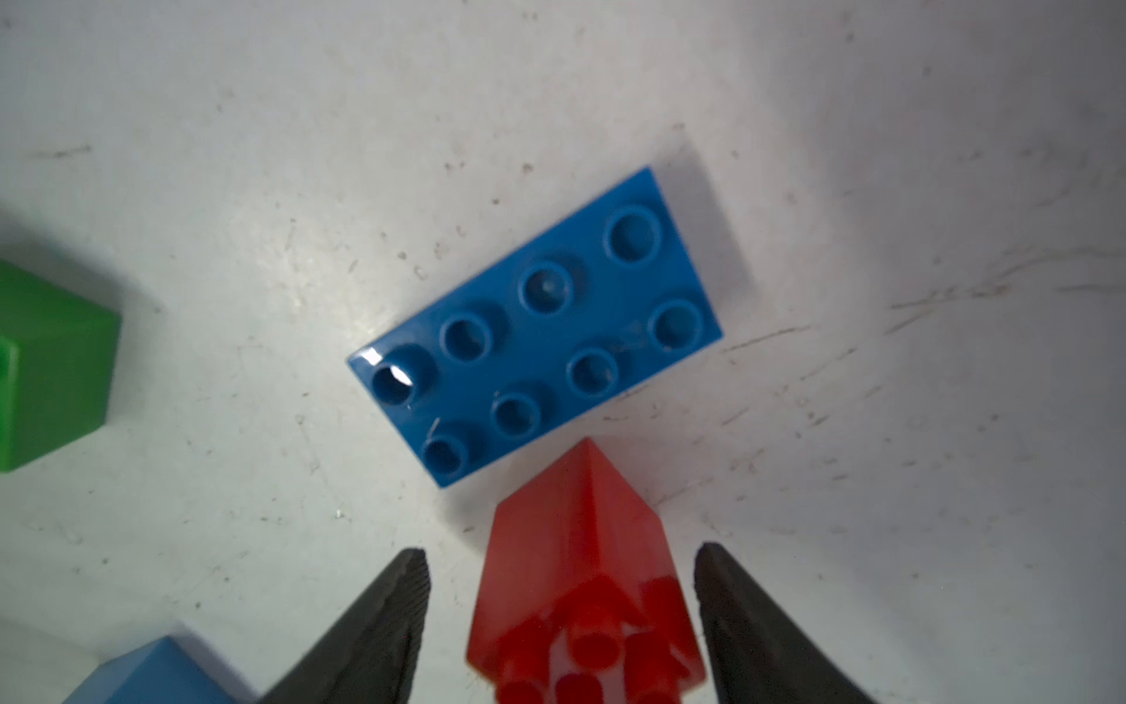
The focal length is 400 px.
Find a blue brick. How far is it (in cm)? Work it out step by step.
Pixel: (588, 309)
Edges: (397, 428), (685, 251)
Size in the image = sqrt((685 - 397)^2 + (428 - 251)^2) = 338 px
Actual size ≈ 6.1 cm
Depth = focal length * actual size / size in the image = 400 * 6.1 / 338 = 7.2 cm
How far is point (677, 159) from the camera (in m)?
0.080
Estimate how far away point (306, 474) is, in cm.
10.5
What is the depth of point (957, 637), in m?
0.118
